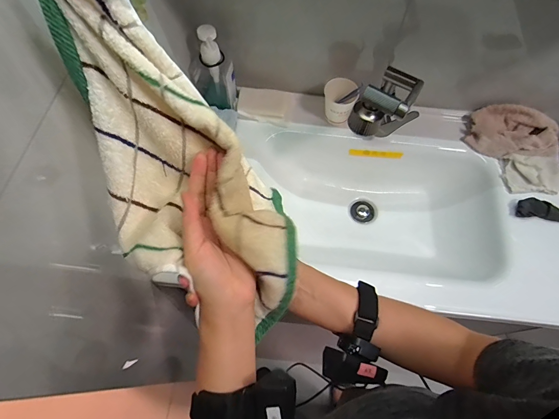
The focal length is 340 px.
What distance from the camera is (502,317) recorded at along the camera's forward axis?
57.2cm

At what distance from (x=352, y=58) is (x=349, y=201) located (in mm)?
331

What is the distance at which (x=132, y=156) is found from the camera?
1.142 feet

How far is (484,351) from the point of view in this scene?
328 mm

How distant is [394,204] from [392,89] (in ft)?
0.923

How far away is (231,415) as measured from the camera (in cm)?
31.1

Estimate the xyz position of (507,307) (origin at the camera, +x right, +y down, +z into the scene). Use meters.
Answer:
(0.409, 0.176, 0.580)

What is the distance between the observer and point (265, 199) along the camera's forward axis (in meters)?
0.440

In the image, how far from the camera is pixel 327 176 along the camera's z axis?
81.6cm

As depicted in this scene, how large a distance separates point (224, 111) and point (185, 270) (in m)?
0.505

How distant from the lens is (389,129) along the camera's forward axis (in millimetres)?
683

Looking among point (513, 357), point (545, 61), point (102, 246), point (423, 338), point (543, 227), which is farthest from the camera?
point (545, 61)

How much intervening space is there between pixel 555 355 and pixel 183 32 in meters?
0.714

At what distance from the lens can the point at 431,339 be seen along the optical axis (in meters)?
0.361

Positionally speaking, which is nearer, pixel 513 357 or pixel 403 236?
pixel 513 357

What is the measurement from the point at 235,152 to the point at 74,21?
16.0 centimetres

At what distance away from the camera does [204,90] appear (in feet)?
2.382

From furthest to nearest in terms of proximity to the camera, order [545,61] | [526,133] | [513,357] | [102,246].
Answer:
[545,61] → [526,133] → [102,246] → [513,357]

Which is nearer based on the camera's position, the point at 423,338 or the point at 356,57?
the point at 423,338

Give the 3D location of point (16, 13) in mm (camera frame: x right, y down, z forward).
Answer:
(-221, -166, 302)

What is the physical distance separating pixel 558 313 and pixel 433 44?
0.653m

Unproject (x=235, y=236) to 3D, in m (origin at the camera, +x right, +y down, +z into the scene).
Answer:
(-0.042, 0.026, 0.327)

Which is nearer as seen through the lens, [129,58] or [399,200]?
[129,58]
